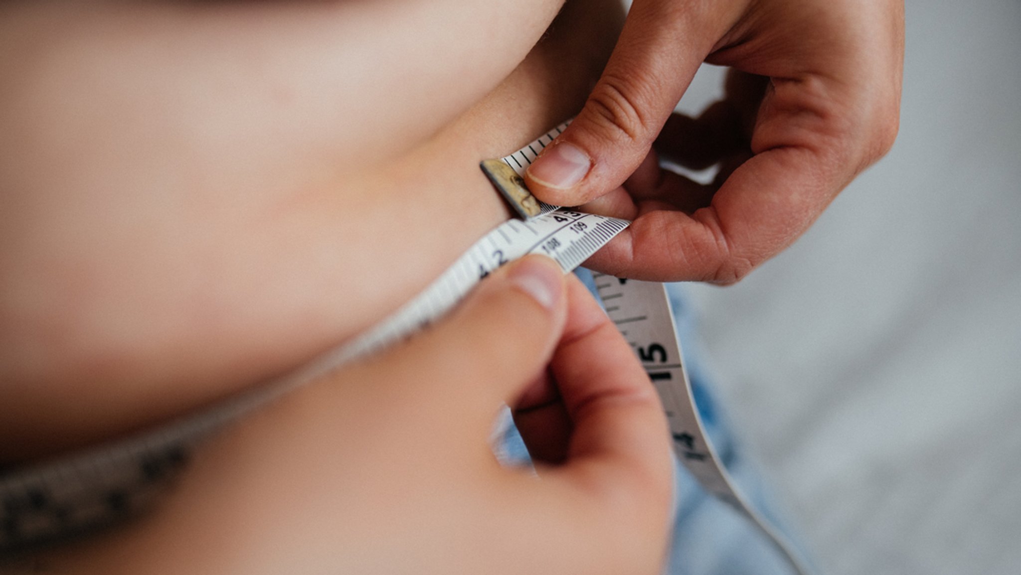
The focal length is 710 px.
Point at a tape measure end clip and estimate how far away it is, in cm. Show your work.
Location: (512, 188)
Opposite edges: (486, 159), (535, 215)
Apparent span = sqrt((535 - 486)^2 + (215 - 159)^2) = 74 px
Actual span: about 1.8 cm
Distance = focal length * actual span / apparent span = 710 * 1.8 / 74 = 17.3 cm
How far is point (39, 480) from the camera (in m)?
0.131
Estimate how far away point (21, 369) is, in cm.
12.8
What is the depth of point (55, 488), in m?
0.132
